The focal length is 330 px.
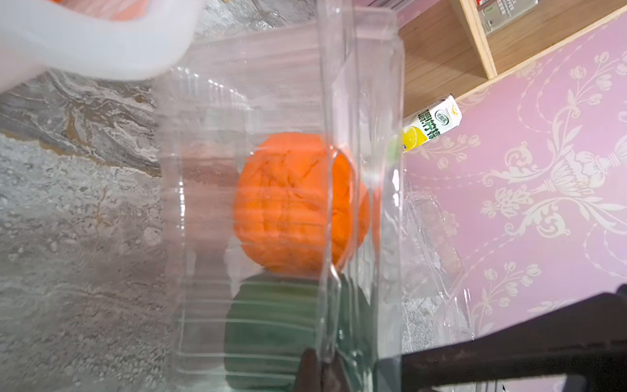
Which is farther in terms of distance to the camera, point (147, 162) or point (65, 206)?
point (147, 162)

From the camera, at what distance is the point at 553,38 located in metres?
0.477

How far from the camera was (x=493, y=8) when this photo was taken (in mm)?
471

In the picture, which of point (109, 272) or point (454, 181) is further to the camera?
point (454, 181)

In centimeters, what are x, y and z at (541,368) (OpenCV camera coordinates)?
(6.6, 4.6, 9.5)

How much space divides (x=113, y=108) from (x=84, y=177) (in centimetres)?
4.7

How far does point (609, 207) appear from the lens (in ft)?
1.873

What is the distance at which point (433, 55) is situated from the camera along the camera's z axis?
58.8cm

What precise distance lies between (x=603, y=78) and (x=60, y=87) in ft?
2.553

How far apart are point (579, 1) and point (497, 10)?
0.122 metres

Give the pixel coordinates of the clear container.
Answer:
(214, 94)

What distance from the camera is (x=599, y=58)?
0.565m

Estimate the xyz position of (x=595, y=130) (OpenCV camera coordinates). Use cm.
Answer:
(51.4, -11.2, 57.3)

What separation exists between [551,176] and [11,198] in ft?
2.460

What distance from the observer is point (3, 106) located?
0.147 m

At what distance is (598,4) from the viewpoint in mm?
449

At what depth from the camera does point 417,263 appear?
20.54 inches

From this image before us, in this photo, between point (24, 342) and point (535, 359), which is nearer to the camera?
point (535, 359)
